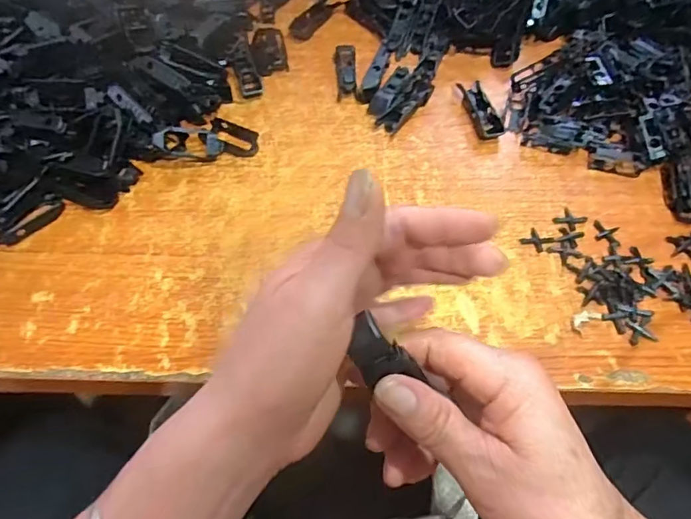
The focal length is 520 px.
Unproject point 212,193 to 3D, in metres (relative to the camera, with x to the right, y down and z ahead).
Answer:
(-0.101, -0.050, 0.398)

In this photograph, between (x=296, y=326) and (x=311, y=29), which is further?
(x=311, y=29)

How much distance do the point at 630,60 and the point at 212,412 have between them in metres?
0.444

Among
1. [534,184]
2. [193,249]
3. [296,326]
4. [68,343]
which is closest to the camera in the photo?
[296,326]

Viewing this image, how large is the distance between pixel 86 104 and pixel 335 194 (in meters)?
0.199

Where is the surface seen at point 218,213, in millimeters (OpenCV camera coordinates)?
(-94, -34, 387)

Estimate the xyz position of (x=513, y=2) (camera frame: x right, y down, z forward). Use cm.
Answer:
(15.4, -23.4, 47.7)

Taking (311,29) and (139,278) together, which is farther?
(311,29)

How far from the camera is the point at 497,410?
22.4cm

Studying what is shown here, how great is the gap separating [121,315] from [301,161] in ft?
0.585

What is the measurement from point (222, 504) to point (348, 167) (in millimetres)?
268

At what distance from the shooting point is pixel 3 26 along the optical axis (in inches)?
16.76

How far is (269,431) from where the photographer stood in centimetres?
21.3

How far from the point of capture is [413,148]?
0.429 metres

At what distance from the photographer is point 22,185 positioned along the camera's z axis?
14.54 inches

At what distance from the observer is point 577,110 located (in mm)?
436

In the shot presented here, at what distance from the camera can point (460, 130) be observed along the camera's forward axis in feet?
1.440

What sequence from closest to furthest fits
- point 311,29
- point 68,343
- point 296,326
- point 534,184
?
1. point 296,326
2. point 68,343
3. point 534,184
4. point 311,29

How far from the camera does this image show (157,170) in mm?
408

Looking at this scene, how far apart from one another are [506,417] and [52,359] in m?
0.268

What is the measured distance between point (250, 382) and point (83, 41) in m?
0.342

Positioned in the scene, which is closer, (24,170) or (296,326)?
(296,326)

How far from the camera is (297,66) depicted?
48.6cm
